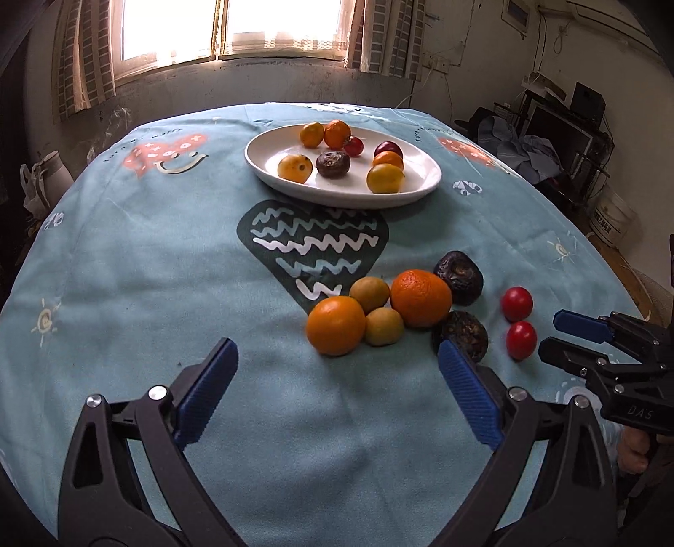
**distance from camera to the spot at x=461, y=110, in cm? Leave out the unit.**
114.7

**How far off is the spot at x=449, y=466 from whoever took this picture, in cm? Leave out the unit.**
10.9

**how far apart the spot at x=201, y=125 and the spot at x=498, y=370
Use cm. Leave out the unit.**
57.6

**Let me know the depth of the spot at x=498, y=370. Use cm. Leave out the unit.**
15.5

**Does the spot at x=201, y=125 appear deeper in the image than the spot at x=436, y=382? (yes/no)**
yes

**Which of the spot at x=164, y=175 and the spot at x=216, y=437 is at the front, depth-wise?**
spot at x=216, y=437

